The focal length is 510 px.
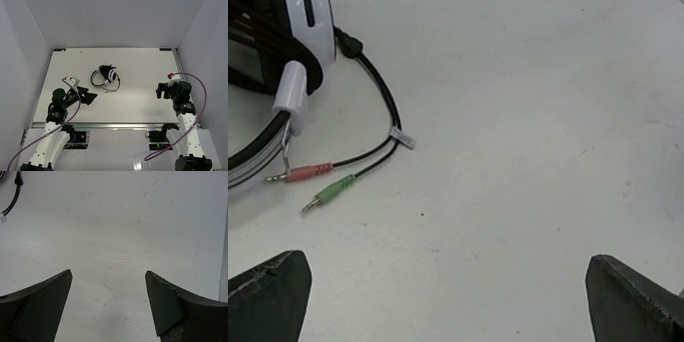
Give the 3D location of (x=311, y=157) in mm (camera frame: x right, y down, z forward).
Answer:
(-109, -10, 388)

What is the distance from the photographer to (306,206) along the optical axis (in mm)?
365

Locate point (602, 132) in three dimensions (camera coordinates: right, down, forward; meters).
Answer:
(0.148, -0.039, 0.522)

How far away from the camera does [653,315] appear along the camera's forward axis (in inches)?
3.70

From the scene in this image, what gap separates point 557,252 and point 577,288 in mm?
33

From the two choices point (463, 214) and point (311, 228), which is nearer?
point (311, 228)

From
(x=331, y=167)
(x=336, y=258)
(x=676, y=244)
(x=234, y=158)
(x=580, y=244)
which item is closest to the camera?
(x=234, y=158)

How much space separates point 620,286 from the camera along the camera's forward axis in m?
0.115

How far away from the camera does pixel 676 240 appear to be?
0.484 meters

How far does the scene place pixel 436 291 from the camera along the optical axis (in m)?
0.369

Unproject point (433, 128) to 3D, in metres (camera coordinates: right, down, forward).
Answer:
(-0.019, -0.036, 0.444)

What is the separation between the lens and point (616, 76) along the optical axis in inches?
22.73

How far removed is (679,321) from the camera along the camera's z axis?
0.089 m

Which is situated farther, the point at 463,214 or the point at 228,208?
the point at 463,214

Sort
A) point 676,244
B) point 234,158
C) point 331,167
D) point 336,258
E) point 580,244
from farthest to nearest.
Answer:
point 676,244
point 580,244
point 331,167
point 336,258
point 234,158

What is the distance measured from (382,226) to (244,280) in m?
0.265

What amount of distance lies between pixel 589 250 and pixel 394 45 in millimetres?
254

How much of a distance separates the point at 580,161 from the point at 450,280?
0.622ft

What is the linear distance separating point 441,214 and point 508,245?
0.197 ft

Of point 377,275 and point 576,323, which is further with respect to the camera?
point 576,323

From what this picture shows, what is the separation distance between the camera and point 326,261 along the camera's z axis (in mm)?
351

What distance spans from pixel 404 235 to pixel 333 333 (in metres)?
0.090

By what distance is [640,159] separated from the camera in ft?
1.713
